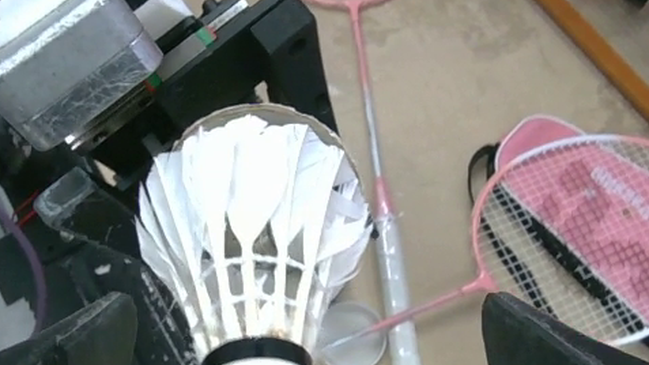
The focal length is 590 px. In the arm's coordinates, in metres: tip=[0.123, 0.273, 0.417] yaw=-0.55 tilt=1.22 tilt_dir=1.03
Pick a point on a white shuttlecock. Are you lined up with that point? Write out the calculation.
White shuttlecock: pixel (253, 204)
Where the gripper would land, going straight down: (308, 302)
Gap right in the image ≈ -0.014 m
Gap up in the image ≈ 0.022 m
Image right, in the arm's axes = (cos(yaw), sin(yaw)) = (cos(-0.55), sin(-0.55)) = (0.853, -0.523)
Image up, in the arm's axes = (-sin(yaw), cos(yaw)) = (0.523, 0.853)
Move = gap right × image right + gap up × image up = -0.014 × (0.853, -0.523) + 0.022 × (0.523, 0.853) = (0.000, 0.026) m
New position = tip + move = (0.123, 0.273) + (0.000, 0.026) = (0.123, 0.299) m
Length of the move = √(0.000² + 0.026²) = 0.026 m
Lined up (within 0.02 m)? 0.026 ≥ 0.02, so no
